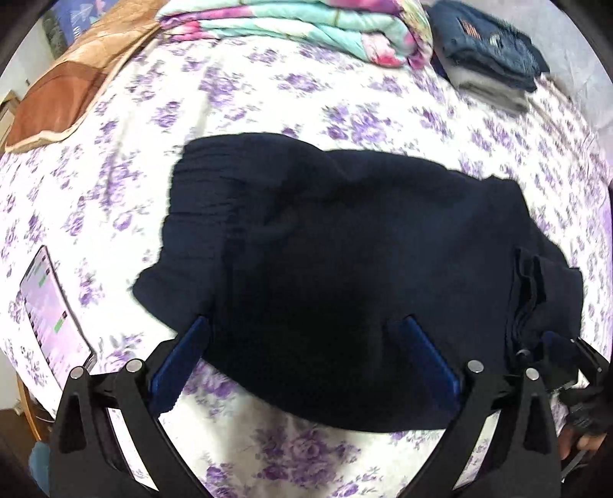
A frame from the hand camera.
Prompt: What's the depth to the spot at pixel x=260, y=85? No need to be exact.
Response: 20 cm

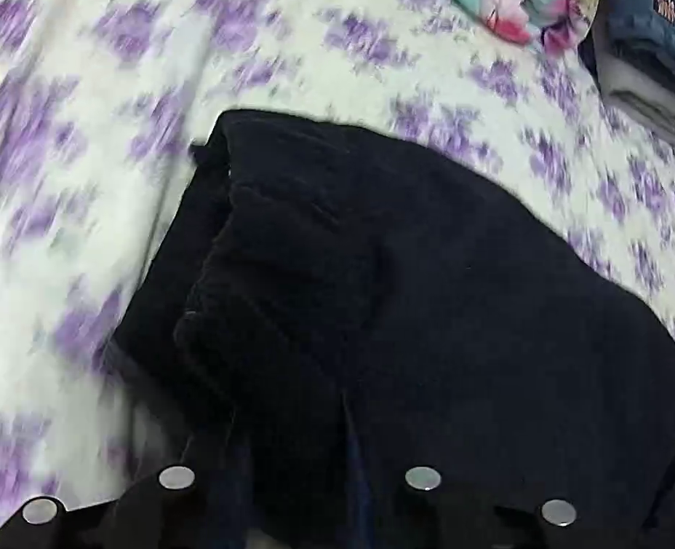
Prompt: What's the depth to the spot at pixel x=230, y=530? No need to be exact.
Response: 6 cm

